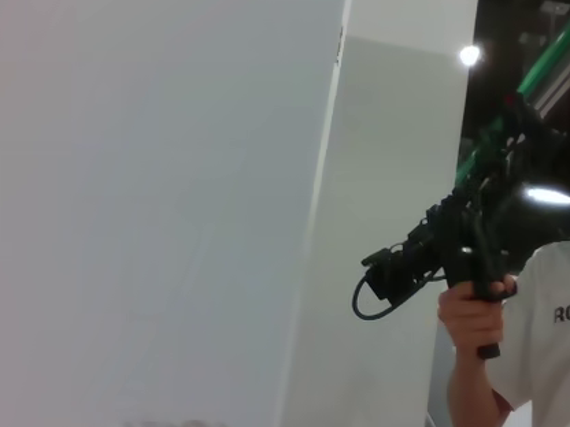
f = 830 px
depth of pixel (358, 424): 171.5cm
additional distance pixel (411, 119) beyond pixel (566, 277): 86.7cm
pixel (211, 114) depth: 87.1cm
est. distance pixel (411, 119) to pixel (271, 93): 109.5cm
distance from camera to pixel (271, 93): 88.3cm
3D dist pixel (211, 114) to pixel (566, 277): 51.3cm
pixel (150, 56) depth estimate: 88.5cm
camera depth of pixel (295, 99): 88.3cm
